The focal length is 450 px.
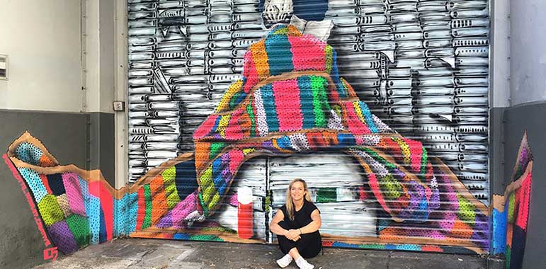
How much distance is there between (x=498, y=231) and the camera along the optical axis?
4.62m

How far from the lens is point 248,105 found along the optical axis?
5430 millimetres

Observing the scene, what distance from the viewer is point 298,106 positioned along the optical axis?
17.4ft

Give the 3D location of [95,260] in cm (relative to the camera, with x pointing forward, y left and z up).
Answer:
(500, 199, -141)

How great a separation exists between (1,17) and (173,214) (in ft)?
9.46

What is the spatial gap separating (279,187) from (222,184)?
71 cm

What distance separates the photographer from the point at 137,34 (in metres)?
5.79

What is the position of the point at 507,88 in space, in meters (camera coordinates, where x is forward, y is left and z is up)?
(4.51, -2.37, 0.46)

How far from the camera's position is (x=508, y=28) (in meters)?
4.51

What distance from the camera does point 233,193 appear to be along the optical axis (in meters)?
5.48

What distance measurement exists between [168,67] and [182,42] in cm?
36

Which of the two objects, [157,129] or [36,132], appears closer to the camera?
[36,132]

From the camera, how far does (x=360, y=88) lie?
16.9 ft

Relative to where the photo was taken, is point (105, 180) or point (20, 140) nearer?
point (20, 140)

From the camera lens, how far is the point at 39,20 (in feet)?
15.7

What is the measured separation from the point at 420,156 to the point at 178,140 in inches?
115

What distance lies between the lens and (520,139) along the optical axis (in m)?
4.07

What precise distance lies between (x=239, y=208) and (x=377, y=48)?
2506 mm

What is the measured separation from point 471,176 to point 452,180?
0.20 metres

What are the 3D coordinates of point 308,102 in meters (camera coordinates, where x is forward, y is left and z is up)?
(5.29, -0.42, 0.37)
